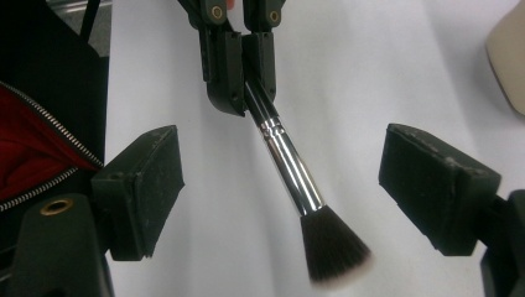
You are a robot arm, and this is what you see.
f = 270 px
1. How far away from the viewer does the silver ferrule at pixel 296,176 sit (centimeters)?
About 11.9 centimeters.
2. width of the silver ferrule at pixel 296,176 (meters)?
About 0.011 meters.
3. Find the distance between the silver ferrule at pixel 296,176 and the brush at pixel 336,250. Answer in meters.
About 0.034 meters.
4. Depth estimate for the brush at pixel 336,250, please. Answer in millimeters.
About 106 millimeters.
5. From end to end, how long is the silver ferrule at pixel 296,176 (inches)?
About 1.8 inches.
